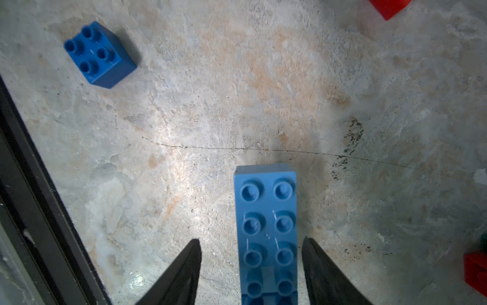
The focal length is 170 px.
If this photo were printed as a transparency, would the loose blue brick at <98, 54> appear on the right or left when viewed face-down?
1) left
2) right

2) right

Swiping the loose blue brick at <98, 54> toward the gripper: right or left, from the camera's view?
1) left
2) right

2) right

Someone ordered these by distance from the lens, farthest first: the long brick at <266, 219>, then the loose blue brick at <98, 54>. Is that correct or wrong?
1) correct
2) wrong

2) wrong

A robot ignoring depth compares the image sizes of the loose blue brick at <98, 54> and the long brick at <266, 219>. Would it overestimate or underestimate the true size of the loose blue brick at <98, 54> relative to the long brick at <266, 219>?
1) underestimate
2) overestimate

1) underestimate

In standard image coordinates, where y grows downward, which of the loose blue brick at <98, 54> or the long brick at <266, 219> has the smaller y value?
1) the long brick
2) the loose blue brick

2) the loose blue brick

